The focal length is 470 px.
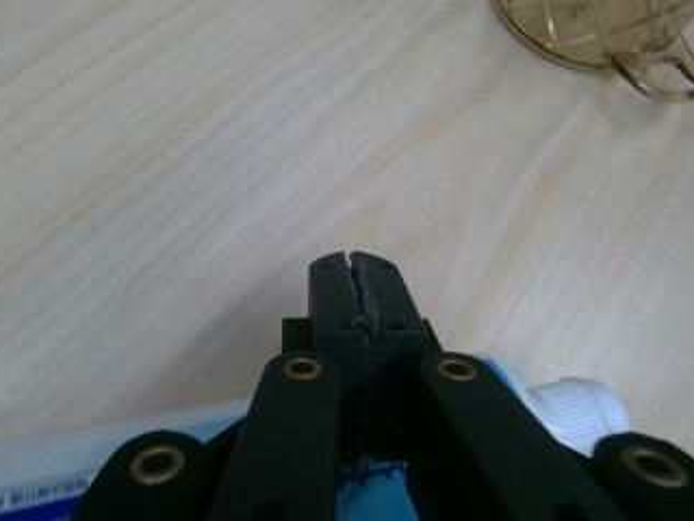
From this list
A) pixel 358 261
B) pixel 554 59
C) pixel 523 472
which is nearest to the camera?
pixel 523 472

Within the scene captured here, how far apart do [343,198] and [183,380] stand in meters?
0.069

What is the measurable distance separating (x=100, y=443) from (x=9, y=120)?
0.349ft

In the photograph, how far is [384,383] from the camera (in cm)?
8.0

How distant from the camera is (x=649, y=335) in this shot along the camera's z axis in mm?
145

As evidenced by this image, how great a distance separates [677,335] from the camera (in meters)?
0.147

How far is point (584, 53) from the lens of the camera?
0.173 meters

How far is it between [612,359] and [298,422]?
11.5cm

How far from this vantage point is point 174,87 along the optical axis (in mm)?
146

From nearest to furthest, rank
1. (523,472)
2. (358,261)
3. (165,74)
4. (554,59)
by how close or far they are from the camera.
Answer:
(523,472), (358,261), (165,74), (554,59)

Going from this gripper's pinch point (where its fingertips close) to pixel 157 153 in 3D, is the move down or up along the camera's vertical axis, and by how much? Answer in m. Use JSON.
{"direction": "up", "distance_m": 0.040}

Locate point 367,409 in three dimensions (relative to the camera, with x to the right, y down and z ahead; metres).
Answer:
(0.003, 0.025, 0.081)

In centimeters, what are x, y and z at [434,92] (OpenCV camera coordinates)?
(2.9, -5.7, 16.3)

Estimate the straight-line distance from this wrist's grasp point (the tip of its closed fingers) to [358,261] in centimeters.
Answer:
1.5

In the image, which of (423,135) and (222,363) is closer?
(222,363)

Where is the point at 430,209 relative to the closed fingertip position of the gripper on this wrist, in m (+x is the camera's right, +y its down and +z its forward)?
(0.025, -0.023, 0.033)

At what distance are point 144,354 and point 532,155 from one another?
0.135 m

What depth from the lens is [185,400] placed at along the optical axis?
0.115 m

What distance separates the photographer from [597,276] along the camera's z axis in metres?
0.149

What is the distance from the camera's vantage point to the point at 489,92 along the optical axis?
0.549 feet

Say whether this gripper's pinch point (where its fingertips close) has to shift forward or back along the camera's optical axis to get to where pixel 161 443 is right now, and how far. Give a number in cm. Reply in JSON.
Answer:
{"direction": "back", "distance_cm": 5.7}

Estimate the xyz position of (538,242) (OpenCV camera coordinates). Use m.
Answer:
(0.058, -0.006, 0.150)

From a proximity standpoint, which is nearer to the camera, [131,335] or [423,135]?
[131,335]

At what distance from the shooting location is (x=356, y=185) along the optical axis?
0.145 meters

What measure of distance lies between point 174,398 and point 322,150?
0.275 feet

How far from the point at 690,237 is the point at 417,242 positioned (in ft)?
0.301

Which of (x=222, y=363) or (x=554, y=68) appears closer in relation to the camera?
(x=222, y=363)
